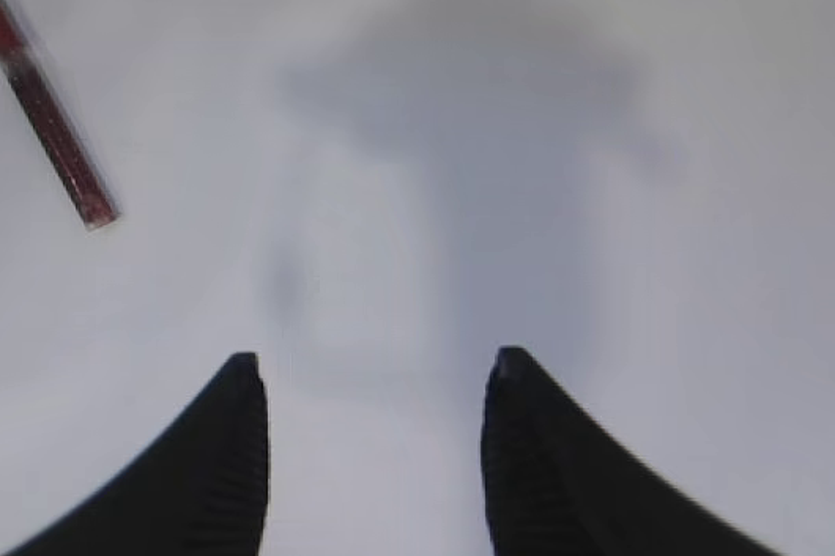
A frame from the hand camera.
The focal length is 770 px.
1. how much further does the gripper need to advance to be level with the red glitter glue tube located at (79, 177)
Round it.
10 in
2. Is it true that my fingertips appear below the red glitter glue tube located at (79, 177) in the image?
yes
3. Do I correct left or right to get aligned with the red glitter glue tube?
left
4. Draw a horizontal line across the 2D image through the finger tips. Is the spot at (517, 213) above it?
yes
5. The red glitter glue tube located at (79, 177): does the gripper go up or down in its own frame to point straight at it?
down
